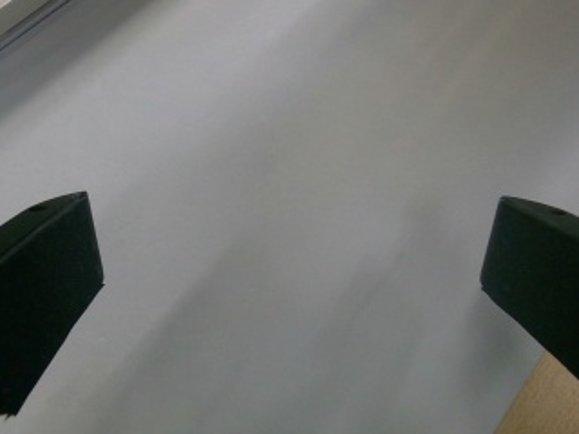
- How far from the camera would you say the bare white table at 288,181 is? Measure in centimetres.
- 14.0 centimetres
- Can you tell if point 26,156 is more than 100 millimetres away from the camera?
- yep
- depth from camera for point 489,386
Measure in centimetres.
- 10.9 centimetres
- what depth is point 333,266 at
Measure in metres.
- 0.126 metres
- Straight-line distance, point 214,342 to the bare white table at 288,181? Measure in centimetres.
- 6.0 centimetres
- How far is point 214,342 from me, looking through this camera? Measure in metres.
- 0.117 metres
